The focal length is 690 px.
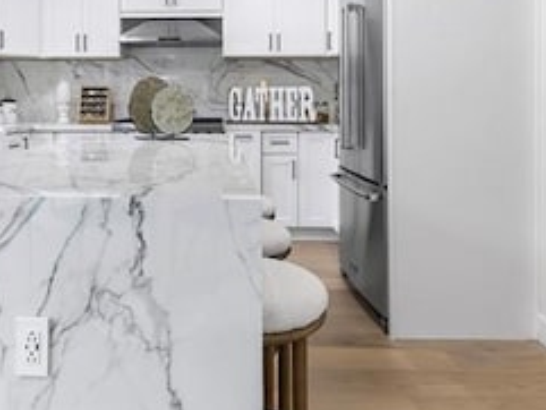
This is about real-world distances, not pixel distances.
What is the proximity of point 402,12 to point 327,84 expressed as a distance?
292cm

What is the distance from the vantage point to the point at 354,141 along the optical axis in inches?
156

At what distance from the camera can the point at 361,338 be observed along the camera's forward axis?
345cm

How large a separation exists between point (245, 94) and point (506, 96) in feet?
10.1

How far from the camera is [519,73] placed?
333cm

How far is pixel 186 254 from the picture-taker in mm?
1354

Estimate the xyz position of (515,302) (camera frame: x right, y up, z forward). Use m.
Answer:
(1.11, -0.43, 3.47)

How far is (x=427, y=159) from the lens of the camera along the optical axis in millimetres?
3374

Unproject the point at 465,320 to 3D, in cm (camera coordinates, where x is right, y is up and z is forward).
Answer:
(88, -52, 347)

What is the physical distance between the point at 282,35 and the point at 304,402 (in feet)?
14.6

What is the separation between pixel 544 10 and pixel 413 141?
0.82 m

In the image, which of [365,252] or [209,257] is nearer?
[209,257]

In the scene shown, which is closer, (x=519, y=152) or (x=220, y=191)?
(x=220, y=191)

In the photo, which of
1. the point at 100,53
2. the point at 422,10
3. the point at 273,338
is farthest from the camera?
the point at 100,53

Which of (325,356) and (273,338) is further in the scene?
(325,356)

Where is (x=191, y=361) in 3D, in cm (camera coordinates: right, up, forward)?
(-16, -30, 138)

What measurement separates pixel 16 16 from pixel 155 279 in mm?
4752

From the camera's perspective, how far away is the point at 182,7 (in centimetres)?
564

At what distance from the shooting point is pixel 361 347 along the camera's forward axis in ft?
10.9

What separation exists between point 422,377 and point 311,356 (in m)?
0.47

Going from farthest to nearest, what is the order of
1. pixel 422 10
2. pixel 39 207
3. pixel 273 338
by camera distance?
pixel 422 10 → pixel 273 338 → pixel 39 207

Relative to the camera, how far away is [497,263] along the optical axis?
344cm

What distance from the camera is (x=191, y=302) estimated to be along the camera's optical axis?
1.37 meters
